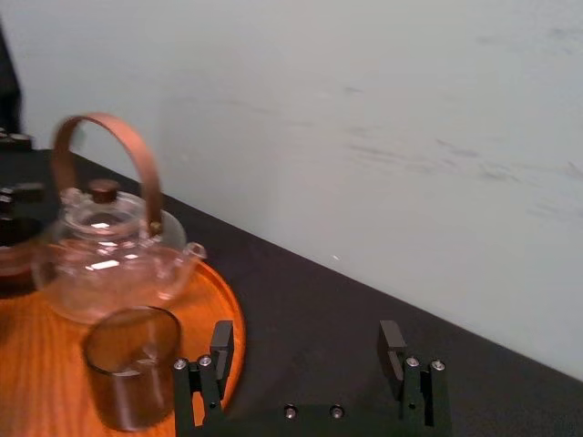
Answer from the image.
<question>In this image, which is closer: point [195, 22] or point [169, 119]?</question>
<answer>point [195, 22]</answer>
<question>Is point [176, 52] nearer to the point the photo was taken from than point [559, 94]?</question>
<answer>no</answer>
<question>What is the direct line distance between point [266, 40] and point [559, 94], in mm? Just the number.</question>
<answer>319</answer>
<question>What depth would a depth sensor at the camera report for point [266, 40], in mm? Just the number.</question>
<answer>445</answer>
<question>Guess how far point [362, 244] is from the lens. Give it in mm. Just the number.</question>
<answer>462</answer>
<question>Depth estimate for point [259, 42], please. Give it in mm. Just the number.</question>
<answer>451</answer>
